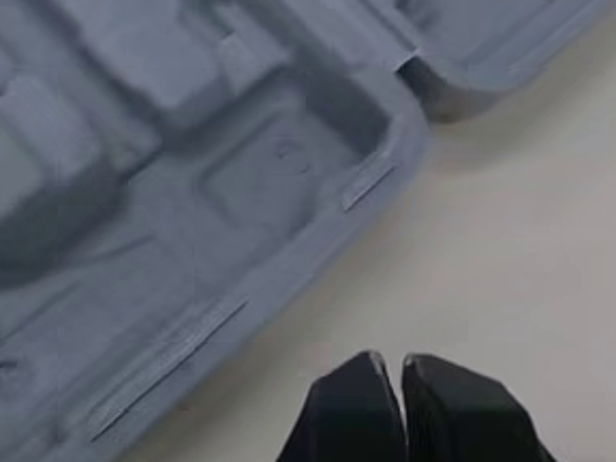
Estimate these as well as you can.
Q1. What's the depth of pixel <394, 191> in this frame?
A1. around 16.5 cm

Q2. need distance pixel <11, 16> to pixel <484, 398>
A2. around 13.9 cm

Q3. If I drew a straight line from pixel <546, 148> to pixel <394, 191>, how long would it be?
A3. around 5.5 cm

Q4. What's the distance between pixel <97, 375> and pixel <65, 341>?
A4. around 0.9 cm

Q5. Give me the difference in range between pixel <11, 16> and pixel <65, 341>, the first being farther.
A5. around 2.8 cm

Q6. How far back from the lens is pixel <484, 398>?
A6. around 7.6 cm

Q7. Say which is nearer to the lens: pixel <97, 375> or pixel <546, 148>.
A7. pixel <97, 375>

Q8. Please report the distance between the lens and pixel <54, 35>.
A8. around 17.8 cm

